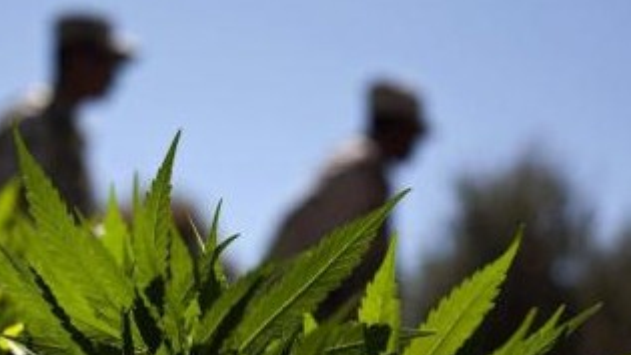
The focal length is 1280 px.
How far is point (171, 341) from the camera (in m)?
1.945
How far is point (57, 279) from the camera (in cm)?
194.7
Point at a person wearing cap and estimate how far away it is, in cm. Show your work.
Position in the image: (355, 187)
Edges: (317, 313), (403, 87)
Size in the image = √((403 - 317)² + (313 - 87)²) = 242 px
Physical size ≈ 76.0 cm
Distance from the camera = focal length × physical size / size in the image = 1280 × 76.0 / 242 = 402.0 cm
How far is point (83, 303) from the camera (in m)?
1.950
